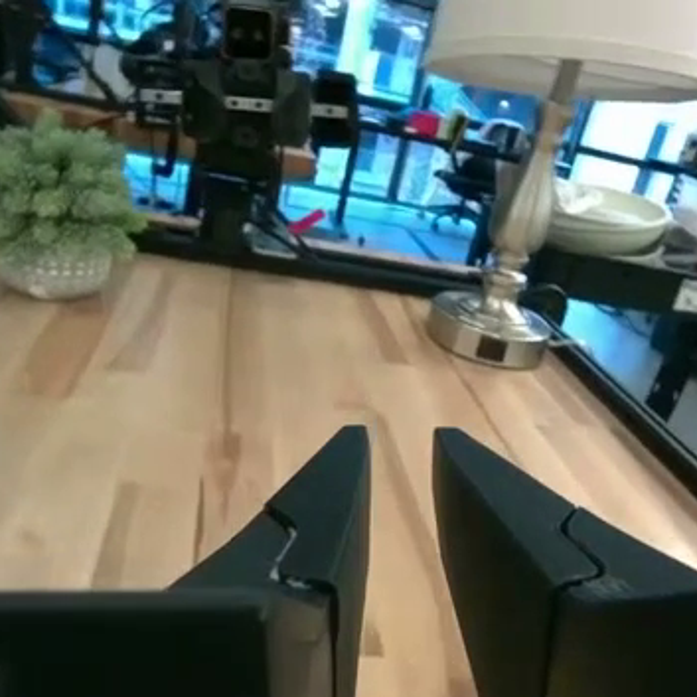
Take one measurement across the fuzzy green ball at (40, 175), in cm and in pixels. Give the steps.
True span ≈ 11.1 cm
Edges: (38, 119), (43, 255)
Span in the image = √((43 - 38)² + (255 - 119)²) = 136 px
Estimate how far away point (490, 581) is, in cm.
7.6
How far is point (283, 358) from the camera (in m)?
0.544
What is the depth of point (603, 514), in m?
0.432
